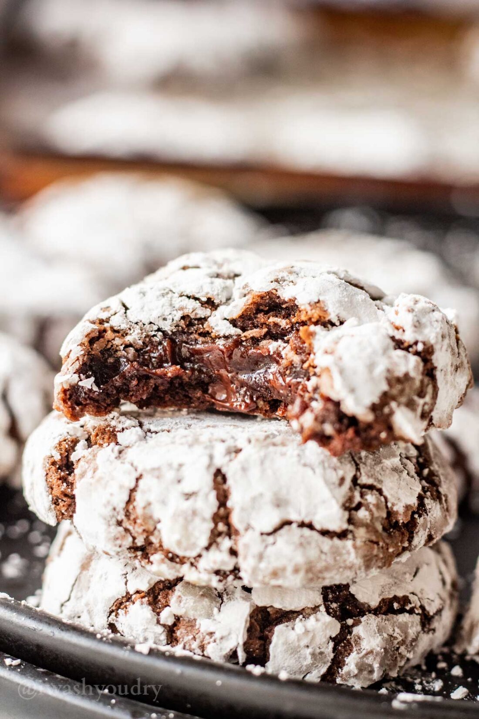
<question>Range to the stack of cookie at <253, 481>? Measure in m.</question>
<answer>0.125 m.</answer>
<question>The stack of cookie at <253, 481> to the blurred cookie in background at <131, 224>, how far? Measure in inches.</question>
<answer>7.1 in.</answer>
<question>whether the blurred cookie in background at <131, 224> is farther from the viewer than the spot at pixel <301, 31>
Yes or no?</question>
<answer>No.</answer>
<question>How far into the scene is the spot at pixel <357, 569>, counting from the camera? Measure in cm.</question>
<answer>12.6 cm.</answer>
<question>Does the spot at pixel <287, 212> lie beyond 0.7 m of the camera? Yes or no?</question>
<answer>No.</answer>
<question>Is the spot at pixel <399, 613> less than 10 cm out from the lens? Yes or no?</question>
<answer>No.</answer>
